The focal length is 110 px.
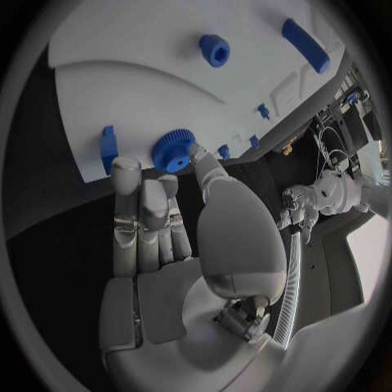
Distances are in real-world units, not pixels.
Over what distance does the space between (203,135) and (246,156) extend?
1.108 ft

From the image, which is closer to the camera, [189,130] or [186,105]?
[186,105]

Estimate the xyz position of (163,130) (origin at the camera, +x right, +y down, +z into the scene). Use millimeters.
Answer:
(-31, -54, 106)

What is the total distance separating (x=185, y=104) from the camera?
88mm

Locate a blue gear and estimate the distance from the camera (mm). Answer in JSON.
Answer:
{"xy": [172, 151], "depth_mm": 117}

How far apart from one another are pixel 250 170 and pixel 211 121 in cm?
151.3

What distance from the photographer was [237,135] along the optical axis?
0.627 ft

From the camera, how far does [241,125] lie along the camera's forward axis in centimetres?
16.7

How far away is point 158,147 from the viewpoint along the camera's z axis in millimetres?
113

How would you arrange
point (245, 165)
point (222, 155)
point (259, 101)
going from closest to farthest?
point (259, 101)
point (222, 155)
point (245, 165)

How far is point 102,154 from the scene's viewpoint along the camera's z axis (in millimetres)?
57

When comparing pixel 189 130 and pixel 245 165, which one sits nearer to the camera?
pixel 189 130

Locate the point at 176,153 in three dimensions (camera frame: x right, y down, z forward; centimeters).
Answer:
(-1.8, -3.7, 11.8)

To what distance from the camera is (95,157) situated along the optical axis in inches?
3.14

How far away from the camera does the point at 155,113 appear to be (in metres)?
0.083

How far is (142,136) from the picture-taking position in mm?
97

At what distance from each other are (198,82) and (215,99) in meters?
0.042

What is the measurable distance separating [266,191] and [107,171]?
1977 millimetres
